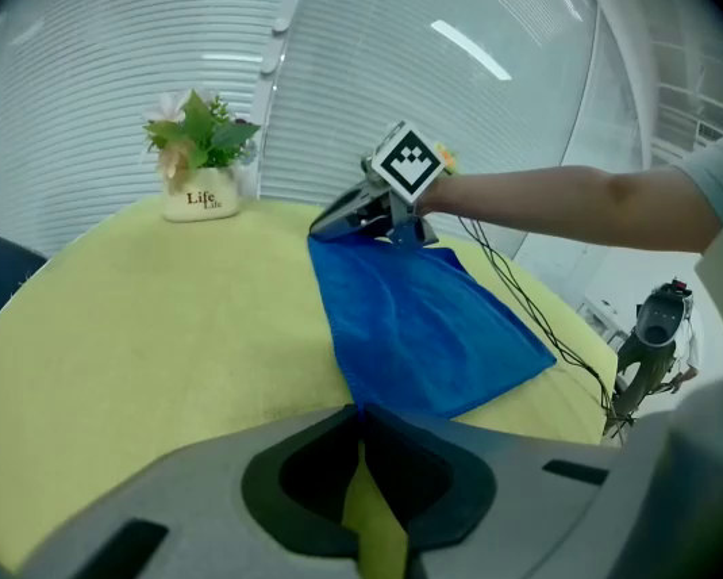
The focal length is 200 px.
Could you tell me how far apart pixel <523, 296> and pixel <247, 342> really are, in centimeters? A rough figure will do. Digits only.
51
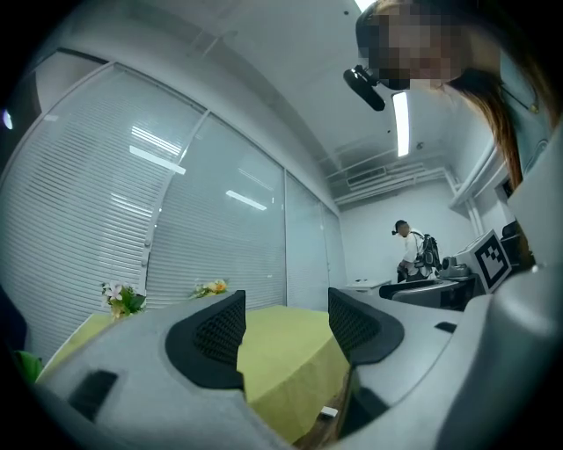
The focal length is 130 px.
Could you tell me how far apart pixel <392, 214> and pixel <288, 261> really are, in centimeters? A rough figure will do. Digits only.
277
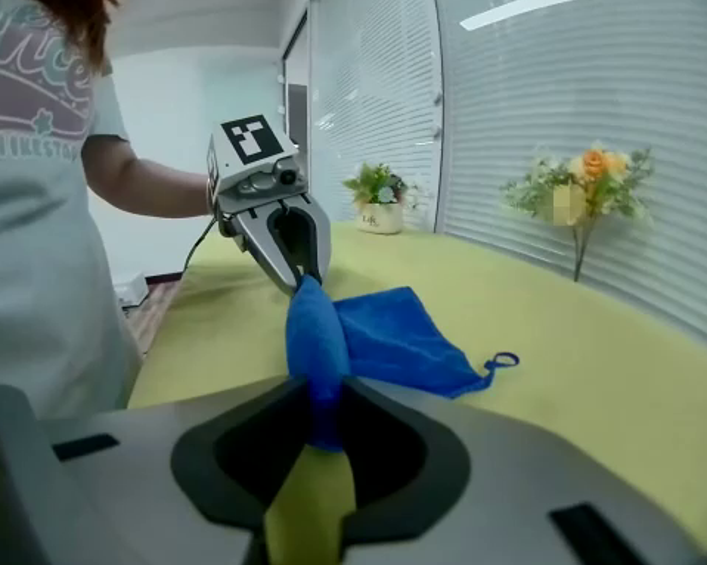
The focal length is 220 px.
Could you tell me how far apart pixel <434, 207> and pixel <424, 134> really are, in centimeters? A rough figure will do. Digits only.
22
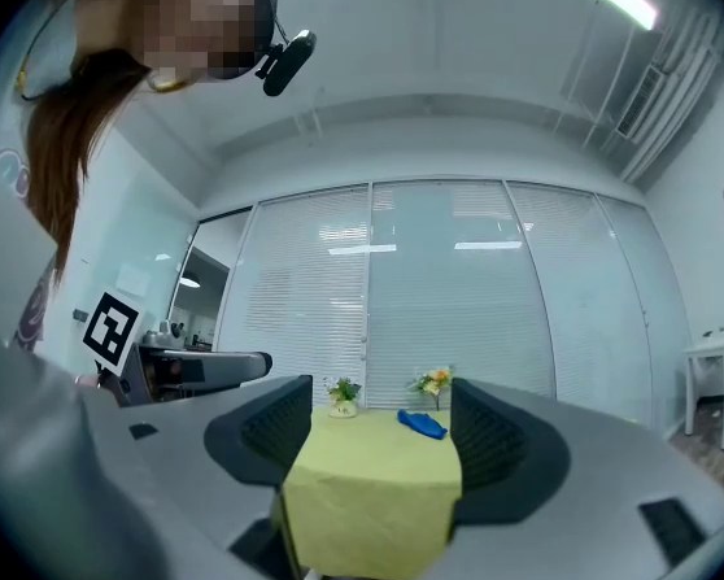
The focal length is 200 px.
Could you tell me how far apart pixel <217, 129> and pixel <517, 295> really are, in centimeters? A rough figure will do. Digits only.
346
